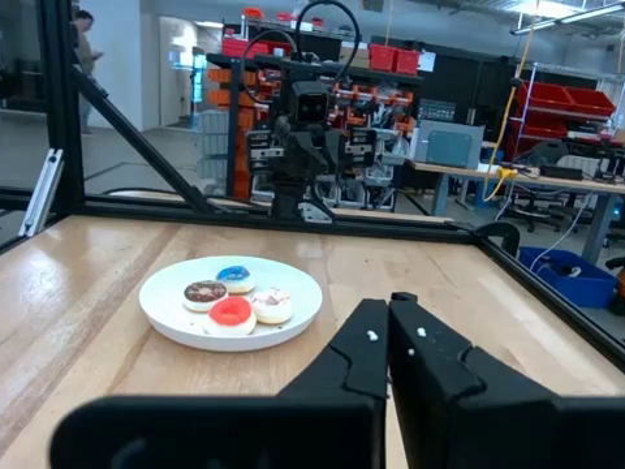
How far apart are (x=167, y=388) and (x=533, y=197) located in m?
3.95

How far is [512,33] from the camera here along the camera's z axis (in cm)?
459.0

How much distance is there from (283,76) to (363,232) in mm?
313

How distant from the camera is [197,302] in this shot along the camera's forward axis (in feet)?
1.49

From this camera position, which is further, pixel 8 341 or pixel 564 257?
pixel 564 257

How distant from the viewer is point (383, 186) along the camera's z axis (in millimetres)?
2356

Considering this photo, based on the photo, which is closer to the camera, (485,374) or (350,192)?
(485,374)

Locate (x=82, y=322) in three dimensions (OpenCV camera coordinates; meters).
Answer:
(-0.228, 0.088, 0.436)

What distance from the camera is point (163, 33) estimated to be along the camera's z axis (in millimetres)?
5038

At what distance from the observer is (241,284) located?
50.1 cm

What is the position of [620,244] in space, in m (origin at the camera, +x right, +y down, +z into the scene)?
(2.624, 0.084, 3.366)

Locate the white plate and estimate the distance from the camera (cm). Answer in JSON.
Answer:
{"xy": [173, 319], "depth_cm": 43.2}

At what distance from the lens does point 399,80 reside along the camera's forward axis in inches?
92.63

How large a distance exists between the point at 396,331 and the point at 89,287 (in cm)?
50.7

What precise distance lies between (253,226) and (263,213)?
2.17 inches

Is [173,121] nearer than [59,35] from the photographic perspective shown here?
No

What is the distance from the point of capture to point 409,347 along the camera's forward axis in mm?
78

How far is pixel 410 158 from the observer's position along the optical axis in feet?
7.62
